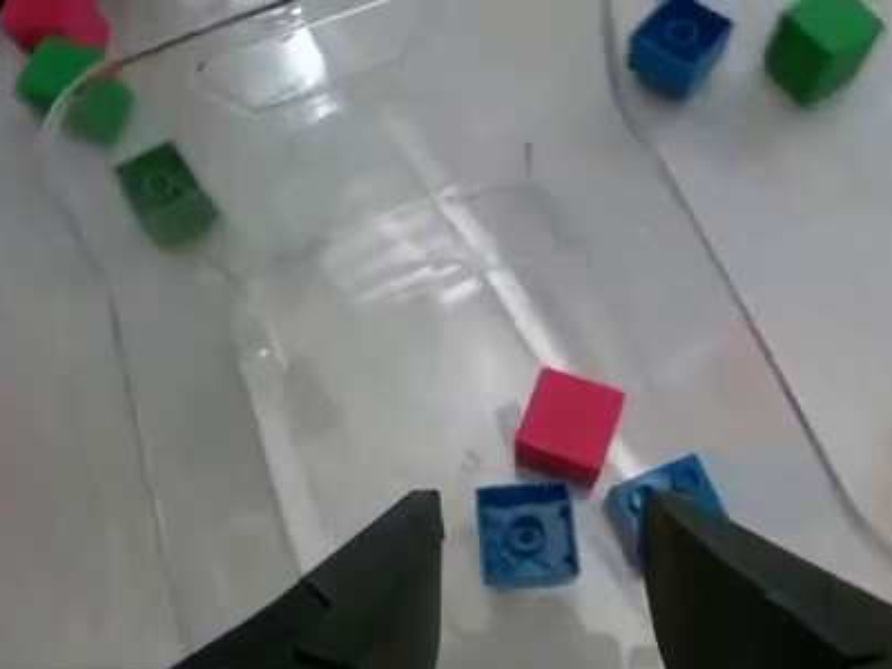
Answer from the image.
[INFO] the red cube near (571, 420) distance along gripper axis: 0.129 m.
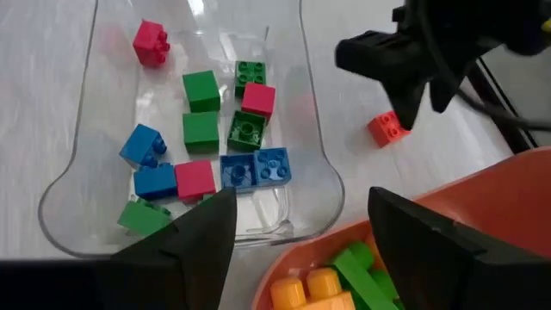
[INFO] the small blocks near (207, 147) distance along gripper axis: 0.152 m.
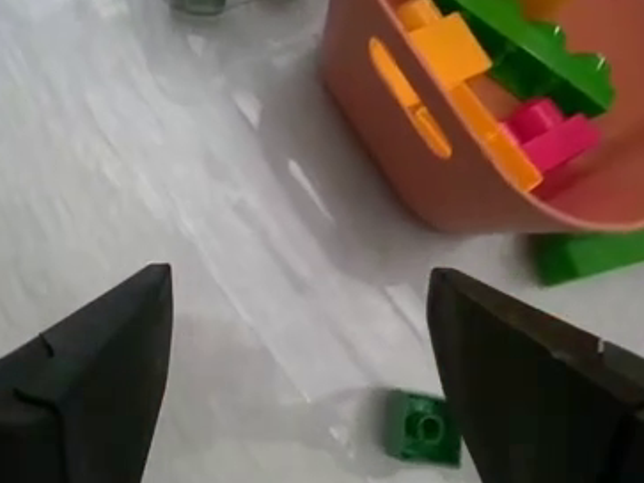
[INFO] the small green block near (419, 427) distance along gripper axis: 0.134 m.
